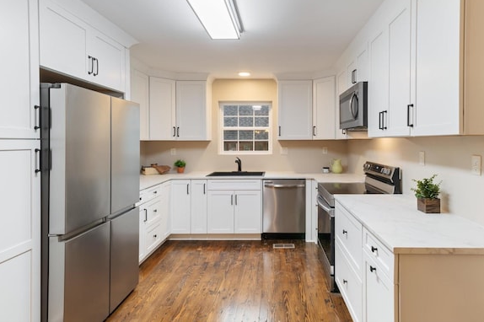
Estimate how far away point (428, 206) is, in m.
1.806
